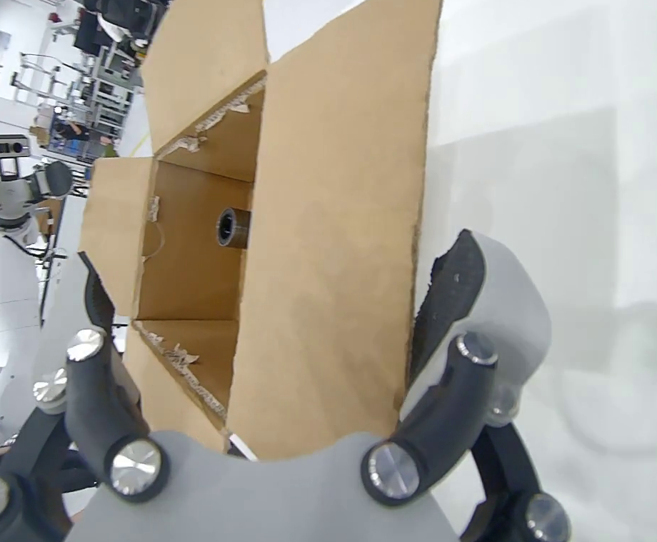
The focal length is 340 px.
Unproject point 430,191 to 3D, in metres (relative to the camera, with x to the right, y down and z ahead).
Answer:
(0.086, -0.069, 0.297)

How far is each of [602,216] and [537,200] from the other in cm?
3.8

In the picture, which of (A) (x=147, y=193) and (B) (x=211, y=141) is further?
(A) (x=147, y=193)

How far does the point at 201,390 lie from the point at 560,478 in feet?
0.79

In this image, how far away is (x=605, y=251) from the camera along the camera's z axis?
20.8 cm

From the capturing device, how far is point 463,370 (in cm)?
7.5

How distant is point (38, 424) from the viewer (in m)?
0.07

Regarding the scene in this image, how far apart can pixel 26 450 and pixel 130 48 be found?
462.8 cm

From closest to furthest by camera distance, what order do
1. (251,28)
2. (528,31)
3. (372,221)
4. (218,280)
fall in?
1. (372,221)
2. (251,28)
3. (528,31)
4. (218,280)

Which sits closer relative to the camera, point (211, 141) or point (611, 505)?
point (611, 505)

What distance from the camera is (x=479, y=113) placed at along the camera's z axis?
266 millimetres

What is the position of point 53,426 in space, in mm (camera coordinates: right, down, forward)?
(-58, 34, 66)

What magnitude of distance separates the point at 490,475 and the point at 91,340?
0.10 metres

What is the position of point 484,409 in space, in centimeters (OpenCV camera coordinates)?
(3.0, 2.7, 7.2)

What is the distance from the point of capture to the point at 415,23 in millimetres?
120

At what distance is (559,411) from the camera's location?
8.79 inches

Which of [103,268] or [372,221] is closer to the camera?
[372,221]

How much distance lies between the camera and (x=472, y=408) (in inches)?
2.78

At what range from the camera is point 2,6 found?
430.3 cm

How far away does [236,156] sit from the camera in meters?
0.38

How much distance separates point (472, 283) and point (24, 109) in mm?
6784

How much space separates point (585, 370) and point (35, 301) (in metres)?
0.75

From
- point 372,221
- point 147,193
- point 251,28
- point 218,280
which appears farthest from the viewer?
point 218,280
